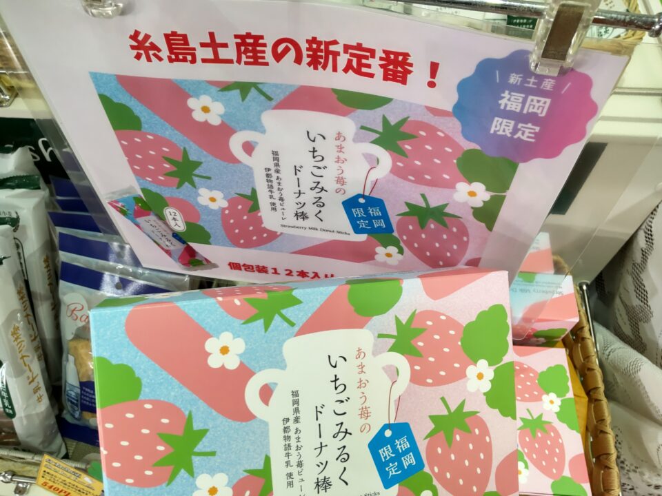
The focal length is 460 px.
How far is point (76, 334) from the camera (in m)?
0.438
